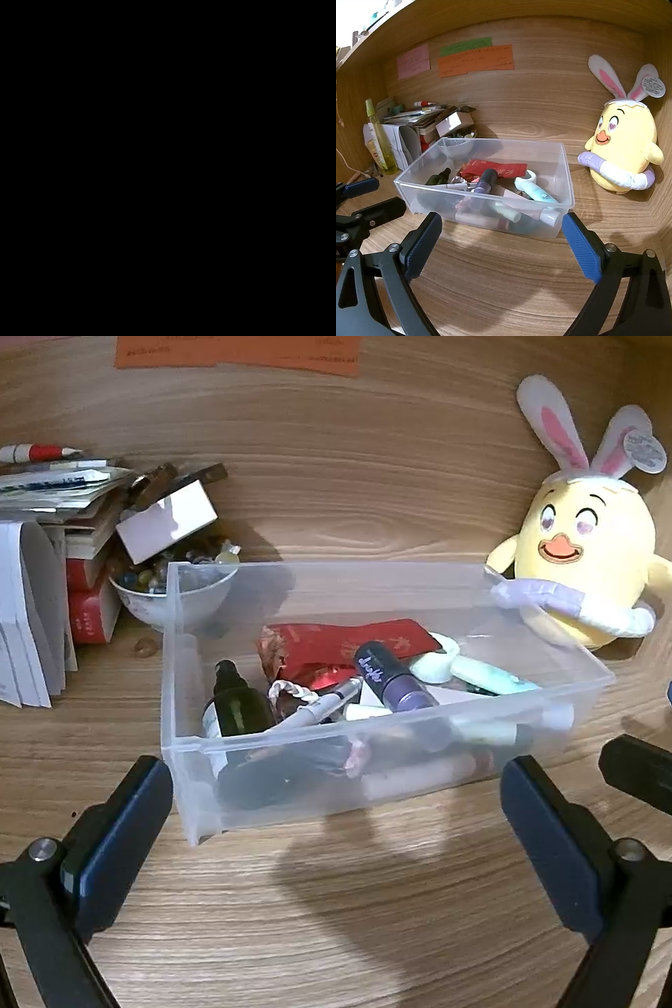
Depth-wise, of the purple tube at (397, 680) and the spot at pixel (334, 417), the nearer is the purple tube at (397, 680).
The z-distance from the camera to the spot at pixel (541, 779) is 92mm.
The distance between the lens and the dark green bottle at (234, 704) is 230mm.
The red packet at (337, 638) appears at a camera distance of 303mm.
